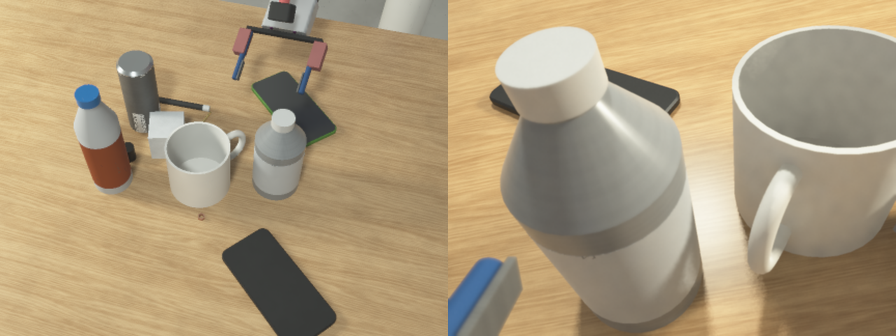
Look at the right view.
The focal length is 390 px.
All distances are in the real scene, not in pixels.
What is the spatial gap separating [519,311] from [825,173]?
177 mm

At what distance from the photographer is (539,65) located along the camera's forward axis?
0.361 feet

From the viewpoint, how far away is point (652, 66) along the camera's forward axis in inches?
13.68

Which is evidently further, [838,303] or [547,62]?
[838,303]

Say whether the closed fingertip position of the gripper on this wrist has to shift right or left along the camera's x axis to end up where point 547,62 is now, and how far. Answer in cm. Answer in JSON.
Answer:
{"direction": "left", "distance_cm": 4.6}

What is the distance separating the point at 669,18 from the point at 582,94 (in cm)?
31.5

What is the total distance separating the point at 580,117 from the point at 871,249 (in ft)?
0.580

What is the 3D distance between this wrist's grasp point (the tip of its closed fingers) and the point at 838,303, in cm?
14.2

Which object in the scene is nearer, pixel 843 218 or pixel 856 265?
pixel 843 218

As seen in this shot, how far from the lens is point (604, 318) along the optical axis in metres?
0.193

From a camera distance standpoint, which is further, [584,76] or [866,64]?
[866,64]

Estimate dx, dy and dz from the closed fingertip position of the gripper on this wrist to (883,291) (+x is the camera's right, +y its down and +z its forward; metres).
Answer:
(0.097, 0.039, 0.113)

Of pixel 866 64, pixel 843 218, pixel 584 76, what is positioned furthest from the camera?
pixel 866 64

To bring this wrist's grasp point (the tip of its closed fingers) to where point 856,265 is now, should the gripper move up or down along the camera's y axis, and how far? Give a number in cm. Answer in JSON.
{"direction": "down", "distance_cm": 2.9}

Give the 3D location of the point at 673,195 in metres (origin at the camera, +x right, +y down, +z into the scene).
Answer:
(0.001, 0.010, 0.139)

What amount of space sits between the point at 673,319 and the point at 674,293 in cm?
2.7

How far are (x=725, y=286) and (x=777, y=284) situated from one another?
2.7 cm

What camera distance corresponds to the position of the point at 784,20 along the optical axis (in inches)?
14.39

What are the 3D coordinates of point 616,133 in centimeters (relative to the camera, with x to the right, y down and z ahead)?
(-1.7, -1.1, 12.3)

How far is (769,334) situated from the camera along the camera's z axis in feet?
0.630

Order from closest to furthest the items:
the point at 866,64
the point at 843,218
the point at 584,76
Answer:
the point at 584,76 < the point at 843,218 < the point at 866,64

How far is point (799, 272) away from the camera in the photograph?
0.210 metres

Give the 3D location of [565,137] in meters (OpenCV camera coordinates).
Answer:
(-0.032, -0.009, 0.118)

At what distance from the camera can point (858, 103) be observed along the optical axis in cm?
22.6

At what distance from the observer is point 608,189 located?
0.402 ft

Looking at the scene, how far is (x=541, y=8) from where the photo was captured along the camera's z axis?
45.0 cm

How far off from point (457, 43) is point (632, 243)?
397 millimetres
